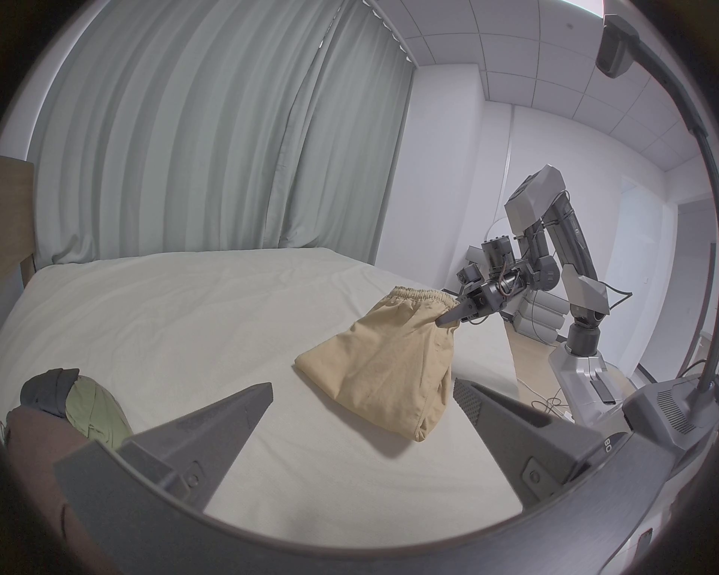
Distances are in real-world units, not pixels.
**Question:** What is the Euclidean distance between point (427, 260) and point (244, 451)?
**Answer:** 212.2 cm.

**Question:** Depth of point (215, 361) from the viewer?
**Answer:** 29.5 cm.

**Question:** What distance is point (238, 243) from the camera at?
**Answer:** 110.9 cm.

**Question:** Okay, point (449, 270) versus point (365, 286): which one's closer to the camera?
**Answer:** Point (365, 286).

